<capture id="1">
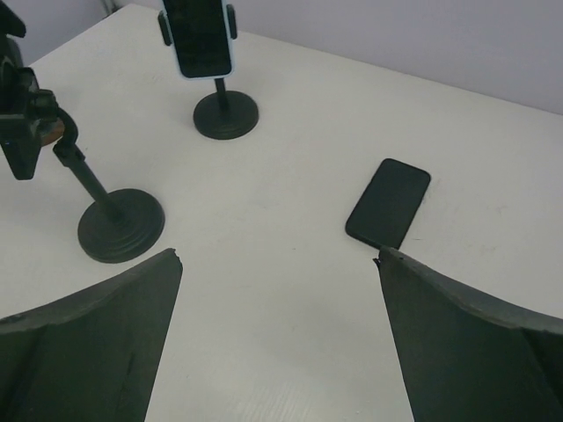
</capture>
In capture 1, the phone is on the right.
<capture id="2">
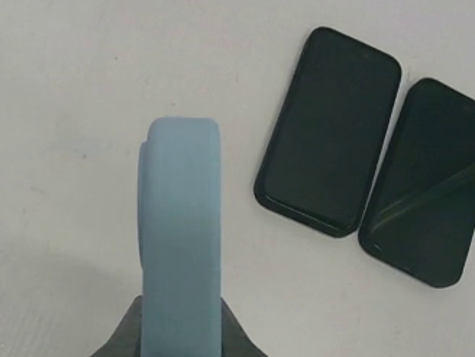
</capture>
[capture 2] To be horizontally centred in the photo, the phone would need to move left.
